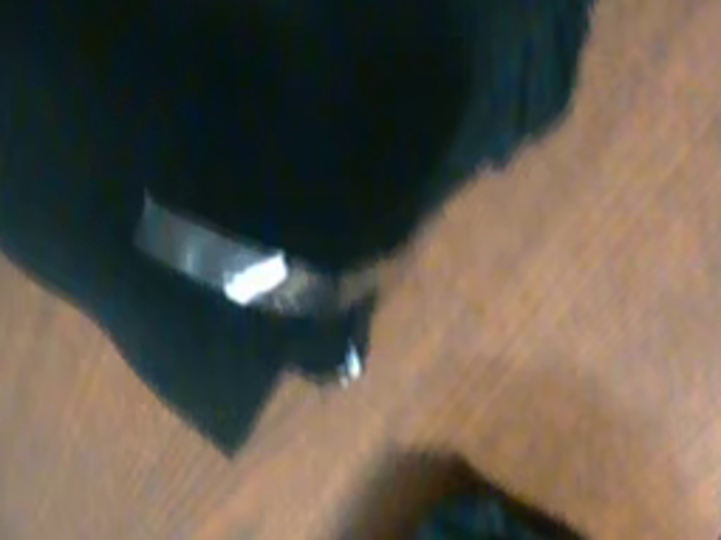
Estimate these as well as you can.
measured depth of point (402, 436) (cm):
24.6
which farther point (383, 40) vs point (558, 295):
point (558, 295)
point (371, 303) observed depth (cm):
22.3
